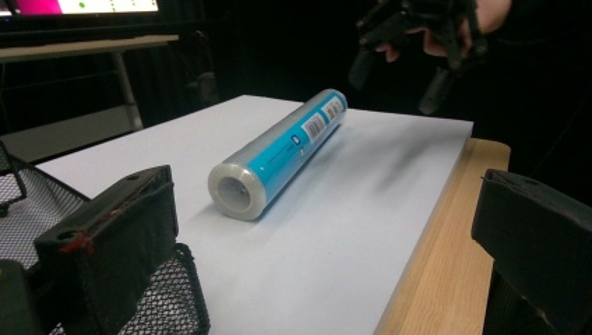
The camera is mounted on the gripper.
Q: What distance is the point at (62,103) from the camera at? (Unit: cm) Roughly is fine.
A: 173 cm.
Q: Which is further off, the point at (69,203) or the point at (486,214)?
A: The point at (69,203).
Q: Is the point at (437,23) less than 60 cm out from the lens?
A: Yep.
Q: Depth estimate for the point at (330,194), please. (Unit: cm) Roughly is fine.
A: 32 cm.
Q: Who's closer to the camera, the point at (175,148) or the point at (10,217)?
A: The point at (10,217).
